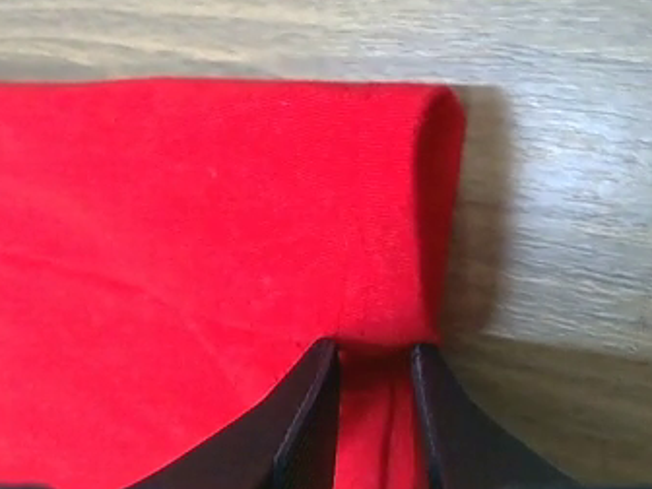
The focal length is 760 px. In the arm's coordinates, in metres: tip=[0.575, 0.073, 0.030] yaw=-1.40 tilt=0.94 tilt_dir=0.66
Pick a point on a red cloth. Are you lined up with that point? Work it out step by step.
Red cloth: pixel (41, 284)
Where the gripper would land if lowered straight down: (386, 350)
Gap right in the picture: about -0.118 m
Gap up in the picture: about 0.007 m
Picture right, in the arm's axes = (cos(yaw), sin(yaw)) = (cos(-1.40), sin(-1.40)) = (0.170, -0.985)
Picture up, in the arm's axes = (-sin(yaw), cos(yaw)) = (0.985, 0.170)
Move = gap right * picture right + gap up * picture up = -0.118 * (0.170, -0.985) + 0.007 * (0.985, 0.170) = (-0.013, 0.117) m
Goal = tip + move = (0.575, 0.073) + (-0.013, 0.117) = (0.562, 0.190) m
Distance to move = sqrt((-0.013)^2 + 0.117^2) = 0.118 m
Lined up (within 0.02 m)? 0.118 >= 0.02, so no
